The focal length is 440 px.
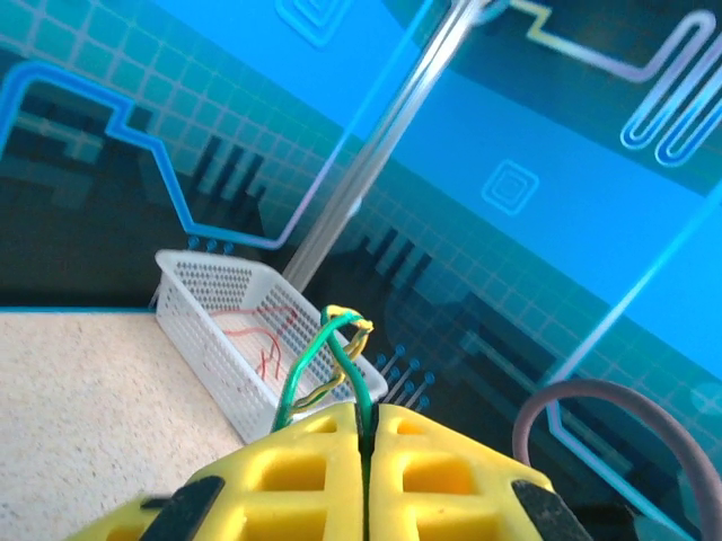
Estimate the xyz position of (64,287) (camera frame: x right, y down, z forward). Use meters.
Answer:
(-0.404, 0.025, 0.593)

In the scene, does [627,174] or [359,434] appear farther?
[627,174]

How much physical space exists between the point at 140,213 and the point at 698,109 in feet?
2.588

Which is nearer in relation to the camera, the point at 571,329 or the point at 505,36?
the point at 571,329

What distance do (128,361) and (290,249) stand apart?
1.274 feet

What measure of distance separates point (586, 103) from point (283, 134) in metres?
0.476

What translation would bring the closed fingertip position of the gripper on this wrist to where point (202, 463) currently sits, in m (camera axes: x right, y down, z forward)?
(-0.184, 0.189, 0.409)

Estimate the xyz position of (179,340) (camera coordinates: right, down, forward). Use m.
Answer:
(-0.262, 0.103, 0.635)

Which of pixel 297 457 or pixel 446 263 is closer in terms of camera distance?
pixel 297 457

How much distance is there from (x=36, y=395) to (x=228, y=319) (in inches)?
13.70

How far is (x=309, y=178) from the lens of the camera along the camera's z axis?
798 millimetres

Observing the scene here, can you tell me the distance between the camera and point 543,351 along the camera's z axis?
683 millimetres

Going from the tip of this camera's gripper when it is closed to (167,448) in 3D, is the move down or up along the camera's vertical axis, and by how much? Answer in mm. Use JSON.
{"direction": "down", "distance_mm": 168}

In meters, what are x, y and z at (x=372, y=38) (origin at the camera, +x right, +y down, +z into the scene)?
(0.019, -0.373, 0.705)

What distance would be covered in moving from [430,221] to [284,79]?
343 mm

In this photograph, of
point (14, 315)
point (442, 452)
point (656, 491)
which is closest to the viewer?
point (442, 452)

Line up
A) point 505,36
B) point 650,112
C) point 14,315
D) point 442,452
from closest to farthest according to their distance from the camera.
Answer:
point 442,452 < point 14,315 < point 650,112 < point 505,36

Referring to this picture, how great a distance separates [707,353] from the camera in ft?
1.904

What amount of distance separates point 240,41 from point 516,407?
66.4cm

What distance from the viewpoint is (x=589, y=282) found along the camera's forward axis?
65.9 centimetres

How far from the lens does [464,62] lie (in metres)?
0.786

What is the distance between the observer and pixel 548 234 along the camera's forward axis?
69.4cm

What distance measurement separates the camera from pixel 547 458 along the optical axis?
66.4cm

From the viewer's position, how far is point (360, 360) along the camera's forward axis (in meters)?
0.734

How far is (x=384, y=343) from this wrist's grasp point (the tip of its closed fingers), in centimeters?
74.0

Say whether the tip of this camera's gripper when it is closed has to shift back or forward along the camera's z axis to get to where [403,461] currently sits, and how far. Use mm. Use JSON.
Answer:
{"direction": "back", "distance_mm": 24}

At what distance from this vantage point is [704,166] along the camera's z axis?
23.53 inches
